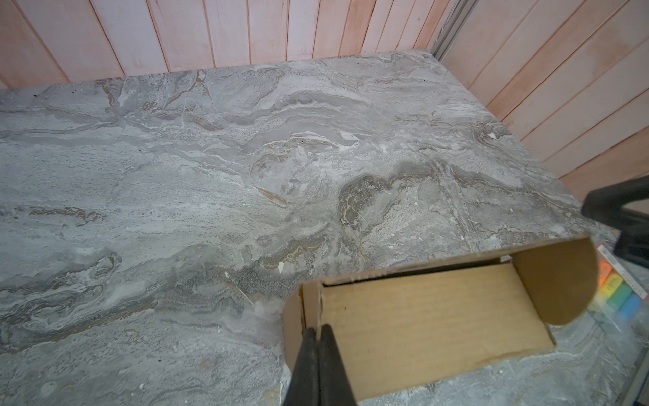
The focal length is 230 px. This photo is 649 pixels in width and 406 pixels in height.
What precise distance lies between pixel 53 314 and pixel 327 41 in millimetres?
576

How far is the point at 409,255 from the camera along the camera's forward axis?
0.32 meters

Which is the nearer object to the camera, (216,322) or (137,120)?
(216,322)

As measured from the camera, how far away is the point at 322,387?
0.215ft

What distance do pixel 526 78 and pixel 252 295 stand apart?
0.72 meters

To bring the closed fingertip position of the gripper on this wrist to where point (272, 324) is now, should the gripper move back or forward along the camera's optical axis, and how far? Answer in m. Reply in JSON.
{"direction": "forward", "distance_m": 0.150}

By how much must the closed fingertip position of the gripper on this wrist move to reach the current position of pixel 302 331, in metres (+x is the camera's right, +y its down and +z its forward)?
(-0.008, 0.008, 0.020)

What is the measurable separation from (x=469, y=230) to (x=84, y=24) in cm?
62.0

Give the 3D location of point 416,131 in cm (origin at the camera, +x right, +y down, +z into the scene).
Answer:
(19.6, -14.2, 45.4)

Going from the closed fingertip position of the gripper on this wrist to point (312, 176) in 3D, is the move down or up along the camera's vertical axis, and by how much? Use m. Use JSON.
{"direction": "up", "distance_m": 0.094}

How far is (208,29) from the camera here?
37.5 centimetres

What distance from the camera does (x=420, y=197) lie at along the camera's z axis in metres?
0.38

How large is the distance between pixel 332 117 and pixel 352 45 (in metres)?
0.23

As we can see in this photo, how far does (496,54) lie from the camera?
22.05 inches

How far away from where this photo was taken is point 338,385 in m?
0.07

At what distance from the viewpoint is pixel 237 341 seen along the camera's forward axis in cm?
23.2

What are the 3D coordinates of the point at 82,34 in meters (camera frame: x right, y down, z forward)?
(-0.323, -0.223, 0.311)

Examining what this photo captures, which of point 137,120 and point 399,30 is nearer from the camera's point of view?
point 137,120

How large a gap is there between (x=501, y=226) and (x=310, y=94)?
403 mm

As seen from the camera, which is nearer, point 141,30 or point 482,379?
point 482,379

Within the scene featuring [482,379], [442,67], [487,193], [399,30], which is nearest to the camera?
[482,379]

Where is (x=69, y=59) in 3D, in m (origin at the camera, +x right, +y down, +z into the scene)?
(-0.352, -0.197, 0.321)

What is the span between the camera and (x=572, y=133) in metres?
0.49

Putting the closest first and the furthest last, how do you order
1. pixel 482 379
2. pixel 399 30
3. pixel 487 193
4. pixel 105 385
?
pixel 105 385 < pixel 482 379 < pixel 487 193 < pixel 399 30

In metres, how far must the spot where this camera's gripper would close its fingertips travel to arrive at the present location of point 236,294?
0.18

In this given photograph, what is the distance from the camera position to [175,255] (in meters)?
0.26

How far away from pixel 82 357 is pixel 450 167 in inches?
21.47
